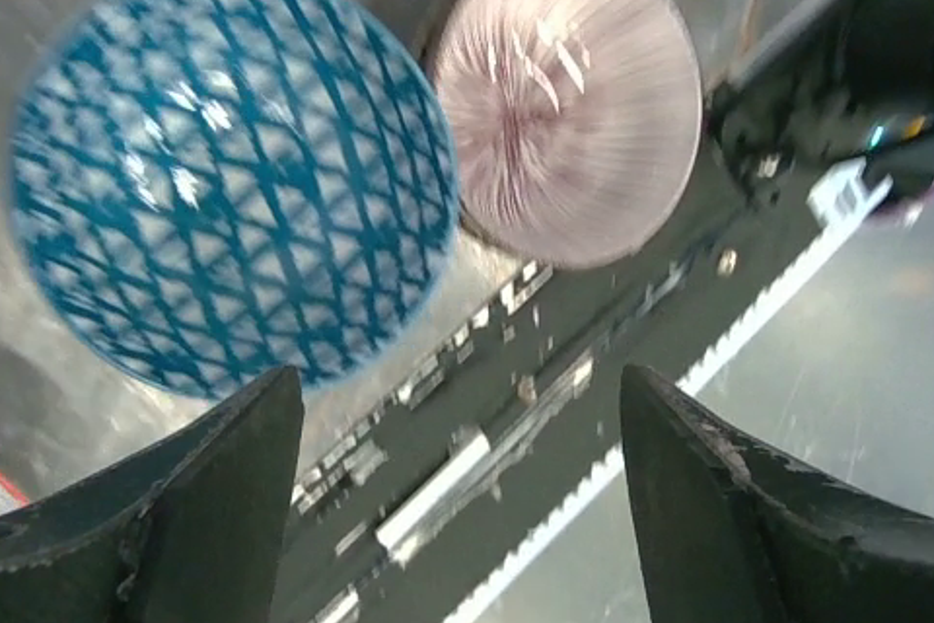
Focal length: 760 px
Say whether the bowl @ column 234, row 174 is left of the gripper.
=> yep
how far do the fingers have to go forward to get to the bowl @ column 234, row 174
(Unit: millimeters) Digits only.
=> 104
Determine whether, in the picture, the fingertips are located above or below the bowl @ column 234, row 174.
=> below
